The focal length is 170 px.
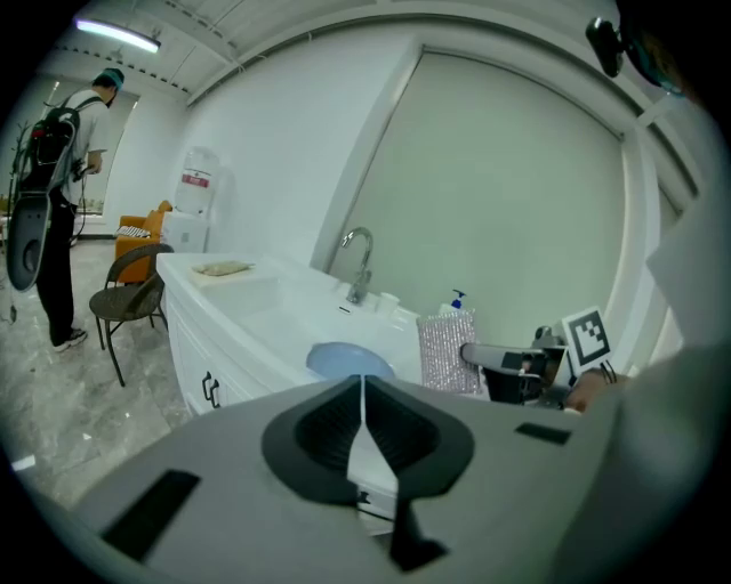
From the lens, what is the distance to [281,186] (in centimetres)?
74.9

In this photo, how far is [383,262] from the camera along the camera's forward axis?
31.80 inches

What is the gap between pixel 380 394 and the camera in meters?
0.087

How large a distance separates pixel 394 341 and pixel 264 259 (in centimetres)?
68.6

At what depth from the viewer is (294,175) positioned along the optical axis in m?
0.720

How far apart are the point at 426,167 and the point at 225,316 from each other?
37.58 inches

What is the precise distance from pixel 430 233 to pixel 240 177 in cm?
119.8

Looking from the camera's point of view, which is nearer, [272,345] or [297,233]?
[272,345]

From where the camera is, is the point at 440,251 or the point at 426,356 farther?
the point at 440,251

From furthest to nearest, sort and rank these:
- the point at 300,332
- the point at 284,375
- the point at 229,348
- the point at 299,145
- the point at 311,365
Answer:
the point at 299,145 > the point at 300,332 > the point at 311,365 > the point at 229,348 > the point at 284,375

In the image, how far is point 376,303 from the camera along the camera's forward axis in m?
0.639

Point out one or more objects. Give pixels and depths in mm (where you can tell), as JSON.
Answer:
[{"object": "person", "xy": [57, 217]}, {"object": "scrubber", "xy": [447, 356], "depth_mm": 226}]

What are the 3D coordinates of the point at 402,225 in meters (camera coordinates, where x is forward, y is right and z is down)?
(0.763, 0.176, -0.313)

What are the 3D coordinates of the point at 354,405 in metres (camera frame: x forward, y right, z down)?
(0.095, -0.006, 0.070)

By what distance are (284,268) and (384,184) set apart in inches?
24.50

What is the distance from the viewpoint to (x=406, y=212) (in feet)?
2.467

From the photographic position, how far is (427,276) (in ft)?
2.479

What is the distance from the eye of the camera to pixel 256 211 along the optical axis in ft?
2.673
